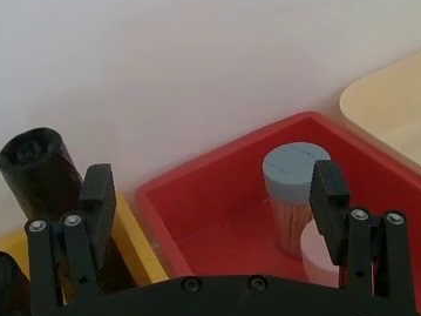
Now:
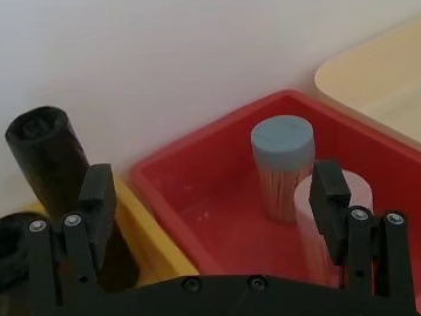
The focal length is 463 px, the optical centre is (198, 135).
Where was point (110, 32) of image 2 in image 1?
[117, 49]
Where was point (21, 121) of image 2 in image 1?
[15, 143]
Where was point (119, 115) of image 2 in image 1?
[125, 135]
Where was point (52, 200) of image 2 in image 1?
hidden
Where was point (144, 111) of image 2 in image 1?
[153, 130]
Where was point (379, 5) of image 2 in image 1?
[414, 23]
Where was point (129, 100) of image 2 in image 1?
[136, 119]
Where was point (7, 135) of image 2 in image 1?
out of view
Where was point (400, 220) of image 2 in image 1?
on the gripper
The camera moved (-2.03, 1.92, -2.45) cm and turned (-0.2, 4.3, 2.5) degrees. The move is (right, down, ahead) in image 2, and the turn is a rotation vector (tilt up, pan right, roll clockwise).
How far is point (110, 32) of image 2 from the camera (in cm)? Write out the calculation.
In image 1: (117, 49)
Lens distortion: small
Corrected for the turn = (117, 49) rotated by (0.2, -4.3, -2.5) degrees = (77, 50)
Parallax in x = 77 - 110 = -33 px
Pixels from centre = 77 - 198 = -121 px
Depth = (focal length · move right - pixels from centre · move ahead) / parallax = (463 · (-2.03) - (-121) · (-2.45)) / (-33) = (-939.89 - 296.45) / (-33) = -1236.34 / (-33) = 37.5 cm
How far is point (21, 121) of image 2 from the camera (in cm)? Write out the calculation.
In image 1: (15, 143)
Lens distortion: small
Corrected for the turn = (15, 143) rotated by (0.2, -4.3, -2.5) degrees = (-26, 151)
Parallax in x = -26 - 21 = -47 px
Pixels from centre = -26 - 198 = -224 px
Depth = (focal length · move right - pixels from centre · move ahead) / parallax = (463 · (-2.03) - (-224) · (-2.45)) / (-47) = (-939.89 - 548.8) / (-47) = -1488.69 / (-47) = 31.7 cm
